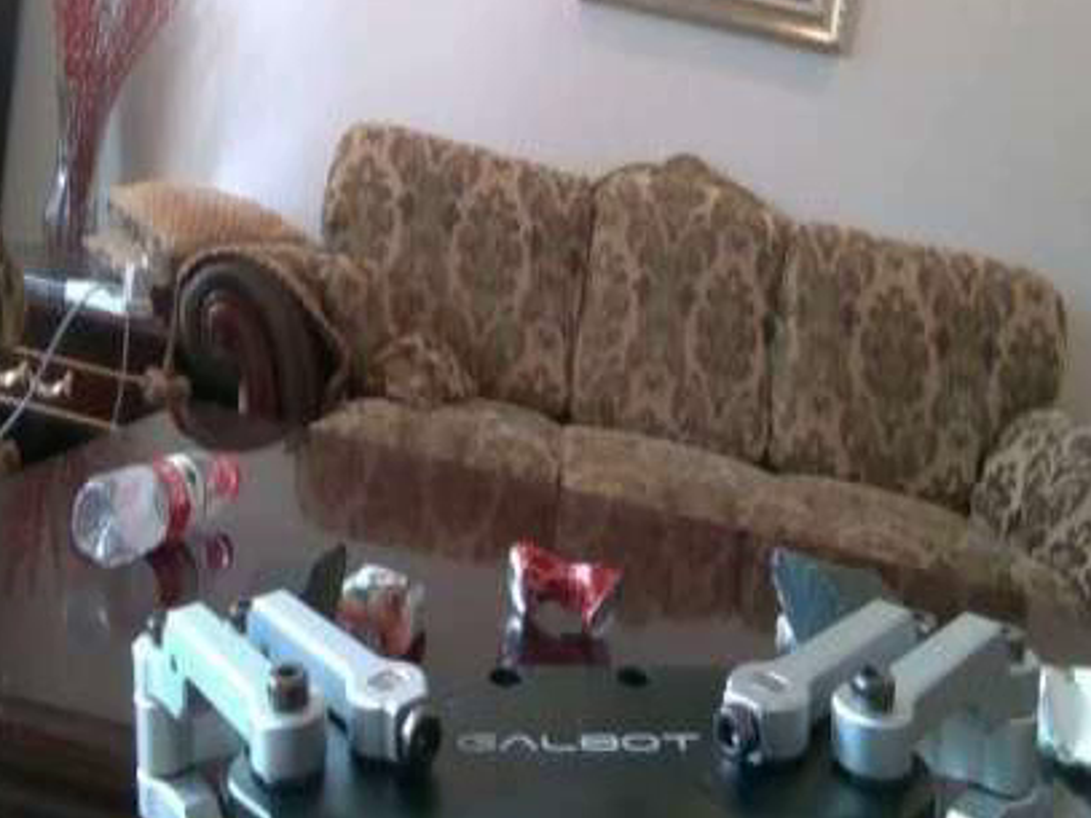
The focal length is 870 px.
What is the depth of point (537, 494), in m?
1.291
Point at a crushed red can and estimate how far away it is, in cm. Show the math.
Pixel: (540, 577)
Opposite edges: (506, 575), (613, 601)
Apparent size = sqrt((613 - 506)^2 + (601 - 575)^2) = 110 px
Actual size ≈ 10.5 cm
Depth = focal length * actual size / apparent size = 870 * 10.5 / 110 = 83.0 cm
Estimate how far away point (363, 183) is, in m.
2.402
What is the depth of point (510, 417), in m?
2.065
